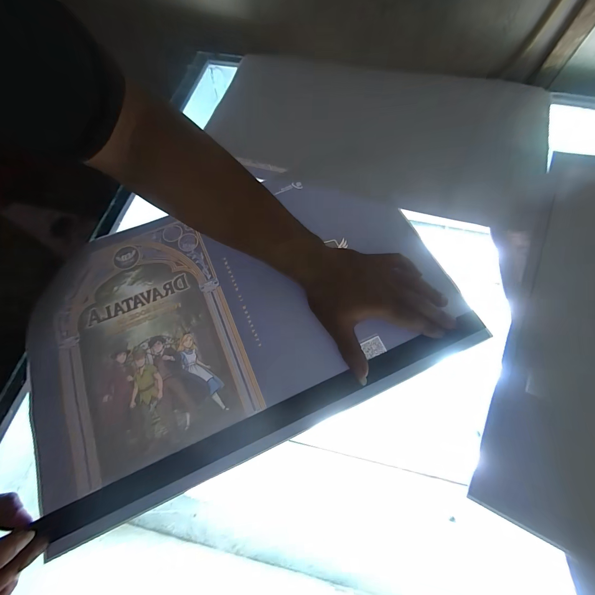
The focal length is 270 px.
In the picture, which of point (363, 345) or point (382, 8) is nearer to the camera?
point (363, 345)

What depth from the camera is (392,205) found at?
371 mm

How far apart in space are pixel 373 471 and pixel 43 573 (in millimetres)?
486

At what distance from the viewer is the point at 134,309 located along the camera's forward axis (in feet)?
1.066

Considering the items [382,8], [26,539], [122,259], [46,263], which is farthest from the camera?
[382,8]

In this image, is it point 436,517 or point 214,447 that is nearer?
point 214,447

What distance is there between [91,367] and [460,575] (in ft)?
1.761

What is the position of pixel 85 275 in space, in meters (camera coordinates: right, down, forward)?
(-0.263, -0.027, 0.339)

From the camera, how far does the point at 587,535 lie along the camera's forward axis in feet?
0.817

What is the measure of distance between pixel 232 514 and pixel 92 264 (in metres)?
0.413

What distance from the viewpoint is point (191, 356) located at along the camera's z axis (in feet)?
1.001

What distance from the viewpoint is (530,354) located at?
33.9 centimetres

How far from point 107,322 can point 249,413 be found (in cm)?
19.8

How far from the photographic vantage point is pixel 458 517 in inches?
16.27

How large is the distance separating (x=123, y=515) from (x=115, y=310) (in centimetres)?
20.6

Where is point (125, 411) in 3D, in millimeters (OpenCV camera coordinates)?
(-178, 118, 284)

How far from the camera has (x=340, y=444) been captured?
0.452 metres

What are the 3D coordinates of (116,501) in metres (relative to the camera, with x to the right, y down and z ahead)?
(-0.169, 0.191, 0.256)

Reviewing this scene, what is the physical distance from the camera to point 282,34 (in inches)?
21.08

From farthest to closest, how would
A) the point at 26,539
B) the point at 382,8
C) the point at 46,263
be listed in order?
the point at 382,8
the point at 46,263
the point at 26,539

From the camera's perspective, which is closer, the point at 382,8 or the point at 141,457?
the point at 141,457

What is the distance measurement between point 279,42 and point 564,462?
2.623 ft

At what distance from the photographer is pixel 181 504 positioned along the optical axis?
425mm
